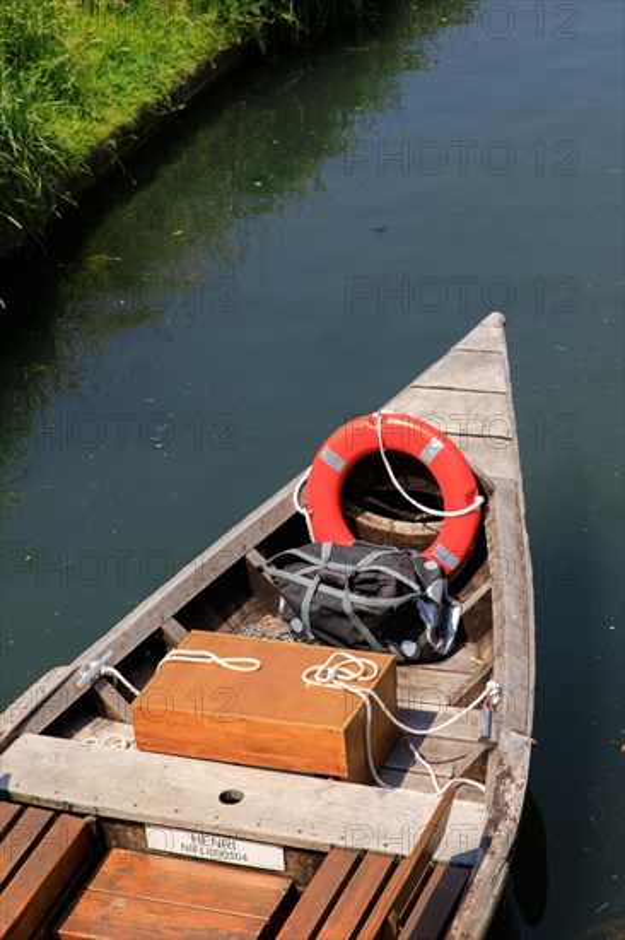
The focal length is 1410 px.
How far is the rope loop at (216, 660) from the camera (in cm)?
453.9
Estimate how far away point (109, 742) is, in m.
4.691
